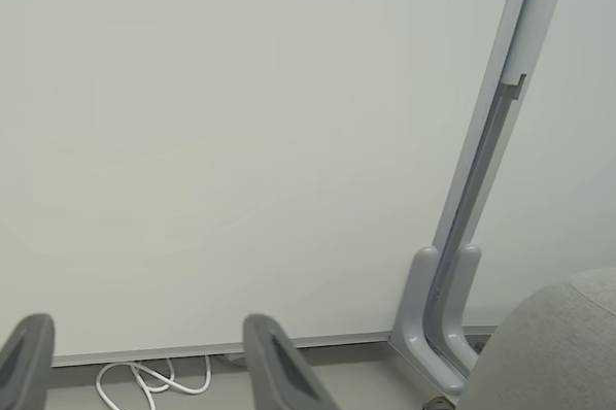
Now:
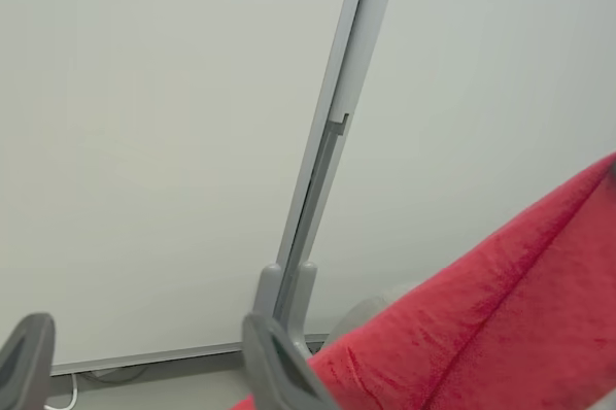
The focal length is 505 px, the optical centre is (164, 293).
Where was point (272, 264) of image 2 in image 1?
[427, 246]
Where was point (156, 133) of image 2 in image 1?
[303, 105]
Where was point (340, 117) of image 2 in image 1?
[515, 79]
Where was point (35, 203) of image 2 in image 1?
[177, 183]
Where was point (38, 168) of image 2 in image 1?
[181, 147]
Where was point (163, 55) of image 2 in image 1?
[313, 20]
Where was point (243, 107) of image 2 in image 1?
[401, 72]
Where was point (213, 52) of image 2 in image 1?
[369, 12]
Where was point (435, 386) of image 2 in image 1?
moved
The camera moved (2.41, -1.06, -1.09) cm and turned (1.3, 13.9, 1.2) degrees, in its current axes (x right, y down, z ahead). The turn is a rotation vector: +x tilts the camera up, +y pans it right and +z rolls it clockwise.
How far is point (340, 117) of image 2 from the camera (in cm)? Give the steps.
Match in image 1: (515, 79)
Lens distortion: too large to triangulate
Depth by eye: about 79.4 cm
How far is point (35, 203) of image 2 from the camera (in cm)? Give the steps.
Match in image 1: (177, 183)
Lens distortion: small
Without the rotation = (177, 183) rotated by (-1.3, -13.9, -1.2) degrees = (51, 194)
Disparity in x = 51 - 35 = 16 px
Pixels from centre = 51 - 164 = -113 px
Depth = (focal length * move right - pixels from centre * move ahead) / disparity = (505 * 2.41 - (-113) * (-1.09)) / 16 = (1217.05 - 123.17) / 16 = 1093.88 / 16 = 68.4 cm
